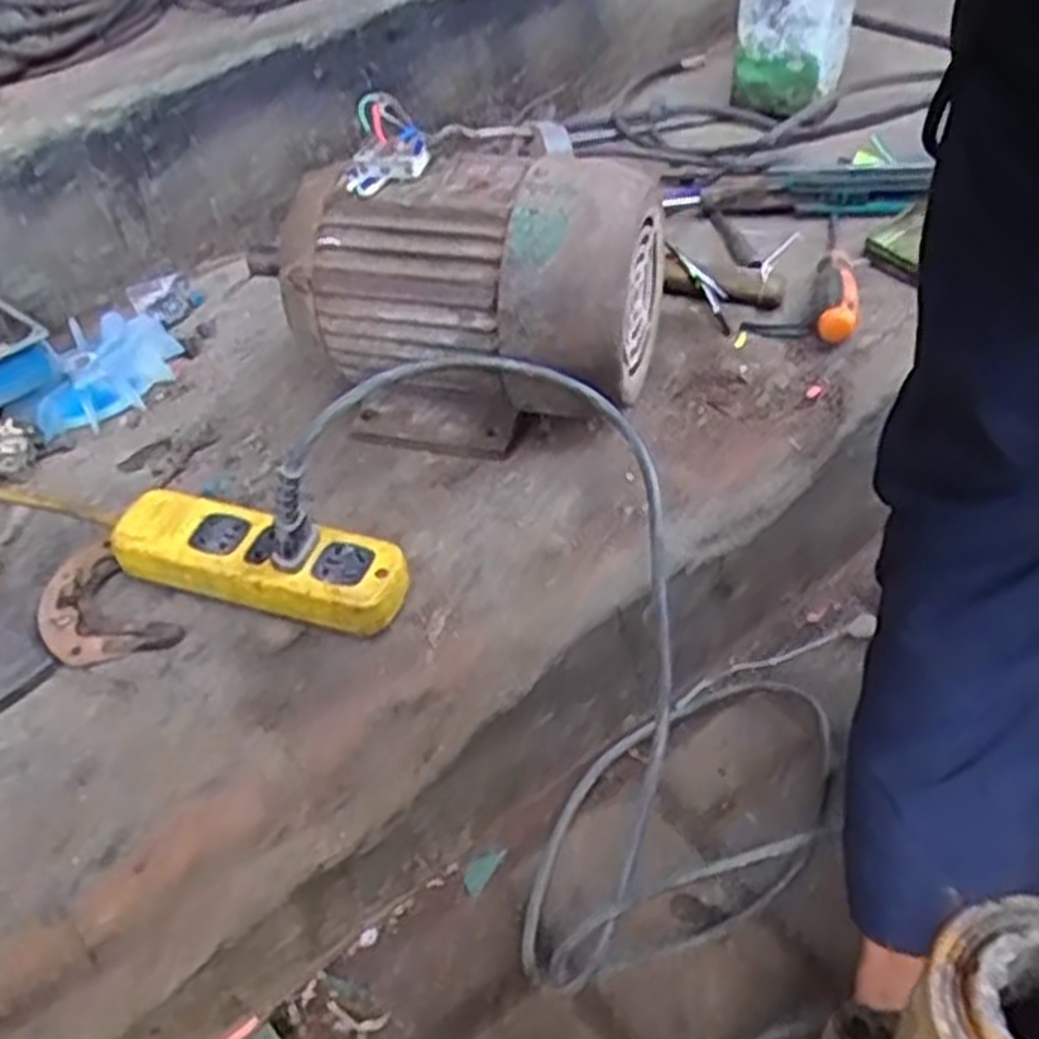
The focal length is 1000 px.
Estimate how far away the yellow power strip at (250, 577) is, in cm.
63.4
